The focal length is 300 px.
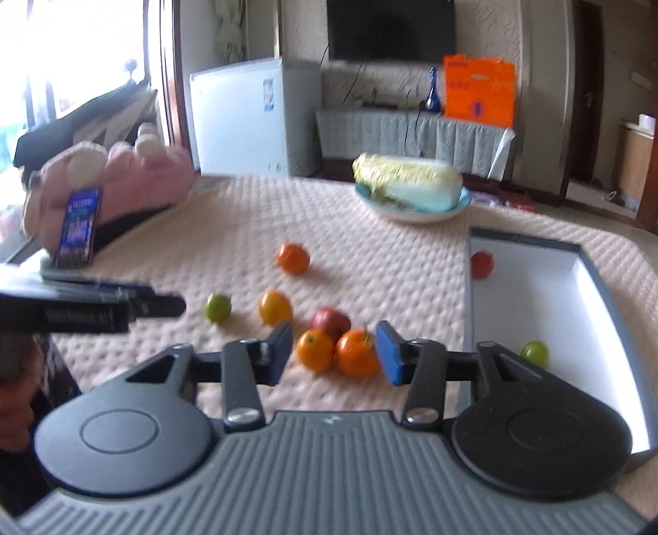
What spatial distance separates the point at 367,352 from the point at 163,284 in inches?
10.80

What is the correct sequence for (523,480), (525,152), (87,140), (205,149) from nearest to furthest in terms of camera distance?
(523,480)
(87,140)
(525,152)
(205,149)

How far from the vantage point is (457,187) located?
0.465 meters

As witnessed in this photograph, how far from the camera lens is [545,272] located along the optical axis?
334 mm

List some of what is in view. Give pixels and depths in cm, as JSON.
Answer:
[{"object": "gray tray", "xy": [471, 313], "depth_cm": 23.0}]

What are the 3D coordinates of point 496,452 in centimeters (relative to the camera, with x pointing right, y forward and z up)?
(3.0, 4.1, -3.7)

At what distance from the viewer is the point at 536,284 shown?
1.032 ft

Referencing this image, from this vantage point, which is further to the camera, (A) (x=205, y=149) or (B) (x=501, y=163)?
(A) (x=205, y=149)

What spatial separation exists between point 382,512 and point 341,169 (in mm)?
2078

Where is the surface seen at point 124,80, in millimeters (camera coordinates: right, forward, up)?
(-984, 1009, 812)

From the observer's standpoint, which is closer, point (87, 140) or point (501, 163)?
point (87, 140)

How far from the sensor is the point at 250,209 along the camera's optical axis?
0.538m

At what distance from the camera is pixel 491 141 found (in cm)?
148.0

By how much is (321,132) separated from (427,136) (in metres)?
0.709

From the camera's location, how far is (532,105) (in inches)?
61.00

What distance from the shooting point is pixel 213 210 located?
0.541 meters

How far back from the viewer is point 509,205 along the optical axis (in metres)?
1.617

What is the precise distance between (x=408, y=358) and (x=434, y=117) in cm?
179.3
